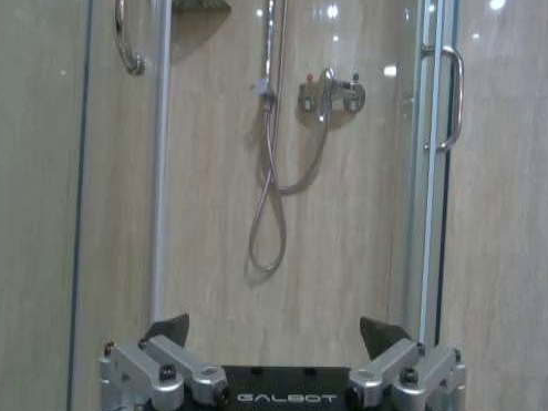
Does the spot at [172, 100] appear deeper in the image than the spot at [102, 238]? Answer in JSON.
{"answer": true}
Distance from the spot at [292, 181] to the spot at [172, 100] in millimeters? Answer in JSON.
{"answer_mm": 473}
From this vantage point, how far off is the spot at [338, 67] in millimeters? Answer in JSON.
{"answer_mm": 1133}
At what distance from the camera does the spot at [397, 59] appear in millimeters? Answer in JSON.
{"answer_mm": 1087}
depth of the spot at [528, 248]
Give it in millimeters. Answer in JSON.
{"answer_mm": 1008}
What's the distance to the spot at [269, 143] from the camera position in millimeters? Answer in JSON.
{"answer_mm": 1153}
